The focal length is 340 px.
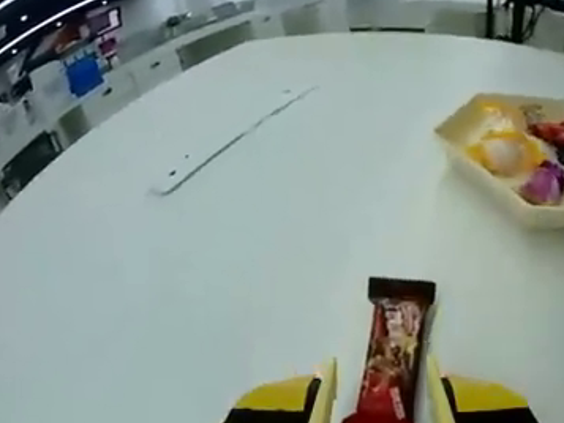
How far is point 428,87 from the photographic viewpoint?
0.409m

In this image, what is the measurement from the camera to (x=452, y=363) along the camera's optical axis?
0.450 ft

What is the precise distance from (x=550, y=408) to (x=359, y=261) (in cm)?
14.5

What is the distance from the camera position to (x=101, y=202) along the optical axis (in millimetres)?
398

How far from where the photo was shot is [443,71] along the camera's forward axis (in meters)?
0.459

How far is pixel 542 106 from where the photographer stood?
0.869ft

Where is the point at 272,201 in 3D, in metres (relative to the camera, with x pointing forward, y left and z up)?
(0.286, 0.008, 0.009)

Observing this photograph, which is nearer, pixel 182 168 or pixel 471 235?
pixel 471 235

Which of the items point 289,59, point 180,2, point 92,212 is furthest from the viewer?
point 180,2

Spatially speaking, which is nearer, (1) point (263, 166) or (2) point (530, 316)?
(2) point (530, 316)

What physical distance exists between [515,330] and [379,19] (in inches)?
196.67

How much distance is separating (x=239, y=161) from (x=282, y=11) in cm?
321.7

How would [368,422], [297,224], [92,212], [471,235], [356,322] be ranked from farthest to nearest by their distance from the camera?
[92,212] > [297,224] > [471,235] > [356,322] > [368,422]

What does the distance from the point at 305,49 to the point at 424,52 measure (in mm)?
303

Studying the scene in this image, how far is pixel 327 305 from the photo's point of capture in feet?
0.620

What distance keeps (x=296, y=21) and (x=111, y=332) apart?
441.5cm

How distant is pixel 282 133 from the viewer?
1.273ft

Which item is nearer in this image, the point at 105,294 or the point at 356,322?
the point at 356,322

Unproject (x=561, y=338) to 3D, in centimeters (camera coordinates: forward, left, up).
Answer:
(12.1, -14.4, -6.8)

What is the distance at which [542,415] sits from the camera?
0.097m

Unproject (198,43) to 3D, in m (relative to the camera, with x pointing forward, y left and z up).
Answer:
(3.073, 0.960, 1.698)

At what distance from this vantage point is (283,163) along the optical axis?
0.332m

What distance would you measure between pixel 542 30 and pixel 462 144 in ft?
7.401
